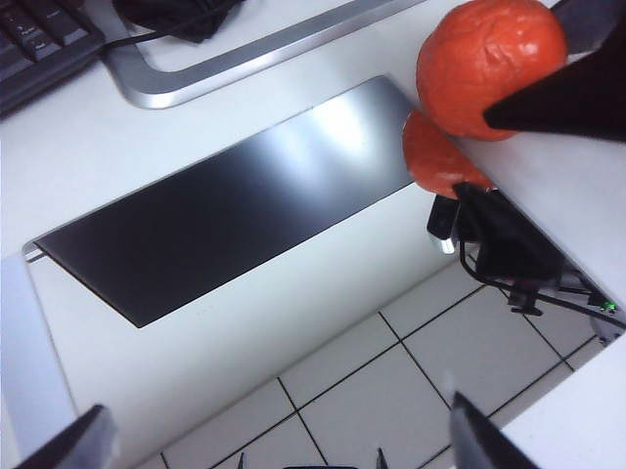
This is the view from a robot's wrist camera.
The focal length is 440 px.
forward reach from fingertips to the orange located at x=490, y=48 - 0.161 m
the orange located at x=490, y=48 vert. offset from the gripper axis, wrist cam - 0.055 m up
lateral correction for the orange located at x=490, y=48 - Right
